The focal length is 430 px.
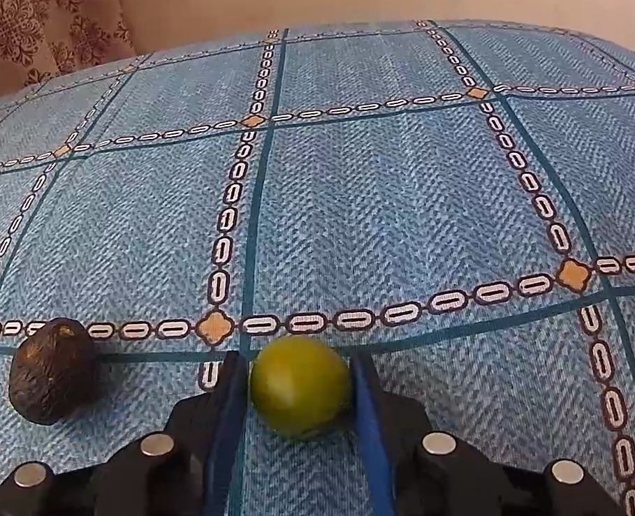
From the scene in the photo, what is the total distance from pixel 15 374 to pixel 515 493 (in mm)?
145

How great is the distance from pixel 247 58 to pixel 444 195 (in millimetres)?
200

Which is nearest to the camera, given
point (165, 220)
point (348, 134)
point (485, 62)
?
point (165, 220)

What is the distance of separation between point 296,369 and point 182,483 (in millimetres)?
43

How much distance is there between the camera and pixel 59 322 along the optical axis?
0.12m

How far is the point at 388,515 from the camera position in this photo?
6.9 cm

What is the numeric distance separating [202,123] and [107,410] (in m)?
0.17

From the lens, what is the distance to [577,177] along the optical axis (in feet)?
0.52

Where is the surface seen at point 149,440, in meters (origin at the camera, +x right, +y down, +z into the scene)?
(-0.033, 0.037, 0.076)

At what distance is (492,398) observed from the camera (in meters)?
0.11

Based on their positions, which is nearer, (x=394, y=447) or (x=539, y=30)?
(x=394, y=447)

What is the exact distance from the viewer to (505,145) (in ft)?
0.60

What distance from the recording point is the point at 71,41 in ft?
2.44

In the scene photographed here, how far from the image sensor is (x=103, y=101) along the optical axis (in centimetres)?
27.4

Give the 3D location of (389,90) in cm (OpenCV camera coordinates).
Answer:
(4.2, -9.5, 23.0)

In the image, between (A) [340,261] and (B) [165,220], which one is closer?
(A) [340,261]

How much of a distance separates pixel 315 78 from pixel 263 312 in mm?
170

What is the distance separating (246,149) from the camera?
0.20m

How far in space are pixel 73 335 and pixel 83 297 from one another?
41 millimetres

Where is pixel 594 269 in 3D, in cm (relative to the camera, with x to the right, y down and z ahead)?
(9.8, 0.4, 13.0)

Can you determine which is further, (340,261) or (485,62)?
(485,62)

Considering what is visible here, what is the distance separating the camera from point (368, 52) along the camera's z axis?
0.27 meters

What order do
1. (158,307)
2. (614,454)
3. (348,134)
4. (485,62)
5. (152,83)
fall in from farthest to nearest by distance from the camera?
(152,83) → (485,62) → (348,134) → (158,307) → (614,454)
